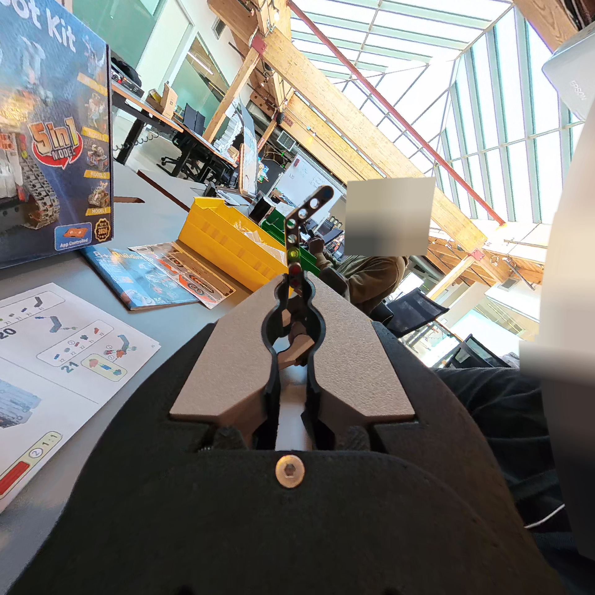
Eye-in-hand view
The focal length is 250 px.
Measured from the camera, point [580, 63] is one hundred fifty-two centimetres away.
Measured from the camera, point [133, 55] is four hundred forty-nine centimetres away.
Measured from the camera, point [511, 52] is four hundred twenty-five centimetres away.
